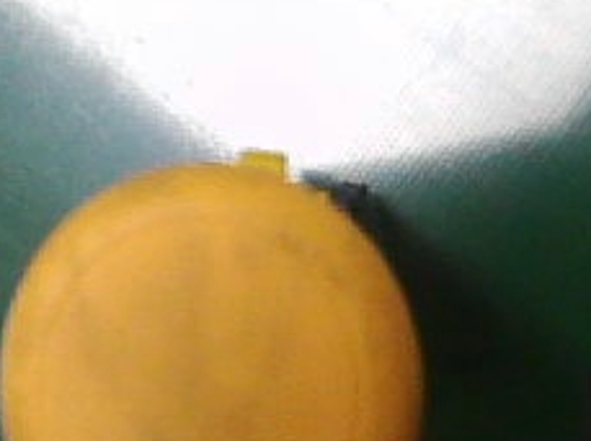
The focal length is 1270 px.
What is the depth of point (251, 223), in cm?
12.0
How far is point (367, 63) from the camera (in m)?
0.18
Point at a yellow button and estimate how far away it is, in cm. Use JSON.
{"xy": [215, 385], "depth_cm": 11.7}
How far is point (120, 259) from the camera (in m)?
0.12
